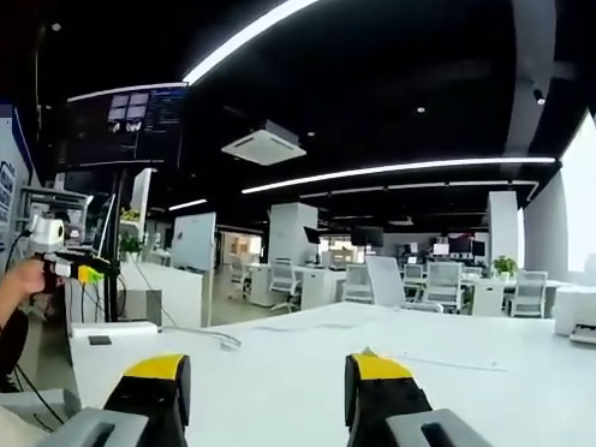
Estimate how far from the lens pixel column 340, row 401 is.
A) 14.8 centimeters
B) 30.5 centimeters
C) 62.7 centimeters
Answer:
B) 30.5 centimeters
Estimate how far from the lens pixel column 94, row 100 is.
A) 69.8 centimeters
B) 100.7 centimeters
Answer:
A) 69.8 centimeters
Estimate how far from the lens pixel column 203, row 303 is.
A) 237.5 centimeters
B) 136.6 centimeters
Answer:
A) 237.5 centimeters
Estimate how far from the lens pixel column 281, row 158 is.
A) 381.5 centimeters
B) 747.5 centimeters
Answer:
A) 381.5 centimeters
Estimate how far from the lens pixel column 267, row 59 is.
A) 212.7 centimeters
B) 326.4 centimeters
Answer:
A) 212.7 centimeters
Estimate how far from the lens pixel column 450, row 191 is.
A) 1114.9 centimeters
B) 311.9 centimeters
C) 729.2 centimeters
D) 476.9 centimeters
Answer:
D) 476.9 centimeters
